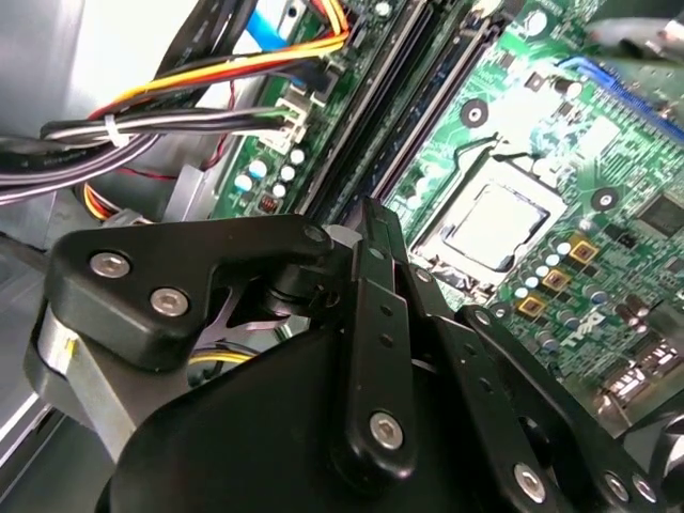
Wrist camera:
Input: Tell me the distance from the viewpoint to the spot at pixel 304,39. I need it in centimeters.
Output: 16.7 centimeters, roughly.
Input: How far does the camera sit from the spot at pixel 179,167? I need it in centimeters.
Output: That's 21.1 centimeters.
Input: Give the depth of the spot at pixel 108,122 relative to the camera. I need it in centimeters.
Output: 13.0 centimeters from the camera.
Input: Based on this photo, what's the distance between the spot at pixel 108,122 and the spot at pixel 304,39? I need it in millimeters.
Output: About 81 millimeters.
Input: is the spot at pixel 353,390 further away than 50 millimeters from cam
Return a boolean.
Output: True
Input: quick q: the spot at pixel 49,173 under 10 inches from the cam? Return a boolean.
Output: True
